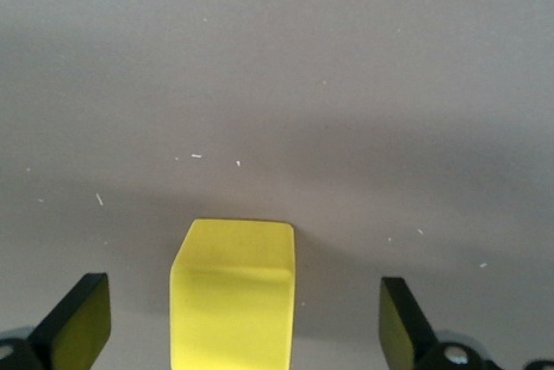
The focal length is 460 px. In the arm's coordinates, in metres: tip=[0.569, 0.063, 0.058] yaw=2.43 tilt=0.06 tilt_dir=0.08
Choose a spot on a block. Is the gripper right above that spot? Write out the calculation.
Block: pixel (231, 296)
Going straight down, the gripper lands at: (249, 288)
Error right in the image ≈ -0.007 m
Error up in the image ≈ -0.003 m
Image right, in the arm's axes = (cos(yaw), sin(yaw)) = (cos(2.43), sin(2.43)) = (-0.757, 0.653)
Image up, in the arm's axes = (-sin(yaw), cos(yaw)) = (-0.653, -0.757)
Move = error right × image right + error up × image up = -0.007 × (-0.757, 0.653) + (-0.003) × (-0.653, -0.757) = (0.007, -0.002) m
Goal = tip + move = (0.569, 0.063) + (0.007, -0.002) = (0.576, 0.061) m
Length of the move = √(0.007² + (-0.002)²) = 0.007 m
Lined up (within 0.02 m)? 0.007 < 0.02, so yes
